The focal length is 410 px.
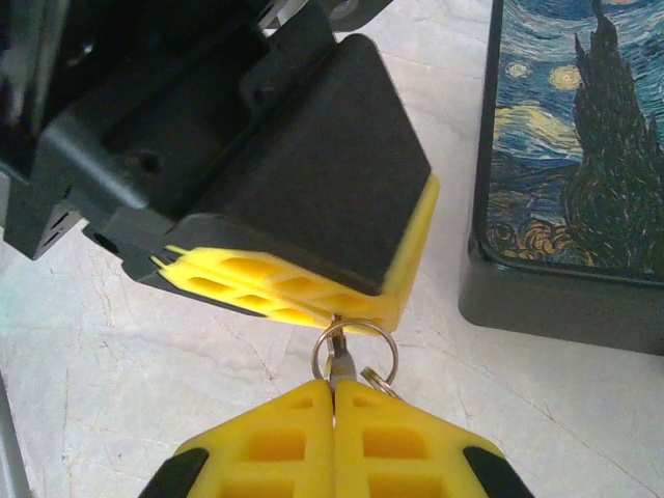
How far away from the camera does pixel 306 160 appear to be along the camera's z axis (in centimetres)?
6.9

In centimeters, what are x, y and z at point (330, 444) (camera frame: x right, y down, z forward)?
(0.1, 3.1, 6.4)

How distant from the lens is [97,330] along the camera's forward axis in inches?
10.86

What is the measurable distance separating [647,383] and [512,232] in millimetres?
121

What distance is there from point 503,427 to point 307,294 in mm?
171

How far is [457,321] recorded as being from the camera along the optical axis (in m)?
0.23

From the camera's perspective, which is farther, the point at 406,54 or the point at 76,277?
the point at 406,54

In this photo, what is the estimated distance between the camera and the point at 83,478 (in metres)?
0.23

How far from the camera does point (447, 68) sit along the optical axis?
318 mm

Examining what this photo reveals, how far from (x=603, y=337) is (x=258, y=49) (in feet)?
0.67

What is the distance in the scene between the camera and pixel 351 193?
0.245 feet

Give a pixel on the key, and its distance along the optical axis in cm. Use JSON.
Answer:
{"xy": [341, 363], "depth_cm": 10.2}

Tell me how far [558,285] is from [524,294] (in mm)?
17

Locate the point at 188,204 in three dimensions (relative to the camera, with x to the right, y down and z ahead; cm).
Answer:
(-2.1, -0.7, 6.0)

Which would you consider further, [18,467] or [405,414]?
[18,467]

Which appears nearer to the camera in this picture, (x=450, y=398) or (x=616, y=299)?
(x=616, y=299)

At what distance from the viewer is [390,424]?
0.07 metres

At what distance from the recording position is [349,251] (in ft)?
0.24
